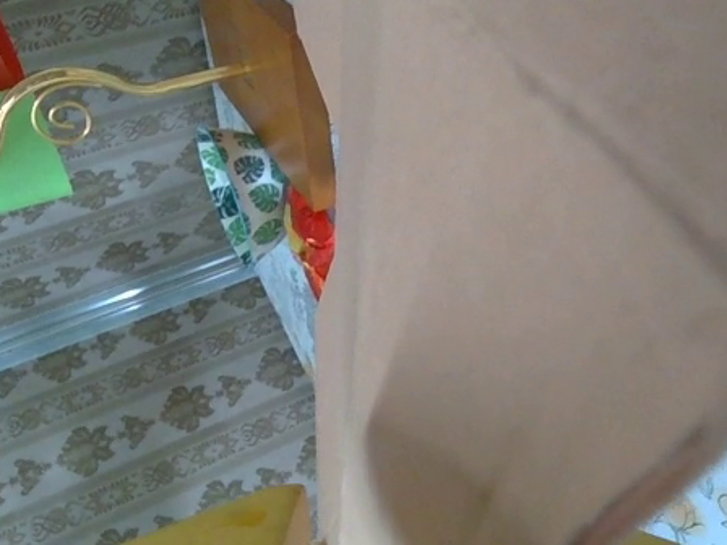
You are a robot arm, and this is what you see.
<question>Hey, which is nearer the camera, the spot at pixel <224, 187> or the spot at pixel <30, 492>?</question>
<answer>the spot at pixel <224, 187></answer>
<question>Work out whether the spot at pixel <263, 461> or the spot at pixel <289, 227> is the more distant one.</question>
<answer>the spot at pixel <263, 461></answer>
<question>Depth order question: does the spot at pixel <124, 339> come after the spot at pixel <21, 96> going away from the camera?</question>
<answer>yes</answer>
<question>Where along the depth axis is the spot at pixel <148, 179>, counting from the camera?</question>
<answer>0.774 meters</answer>
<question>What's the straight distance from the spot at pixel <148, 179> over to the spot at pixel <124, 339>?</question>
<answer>0.256 meters</answer>
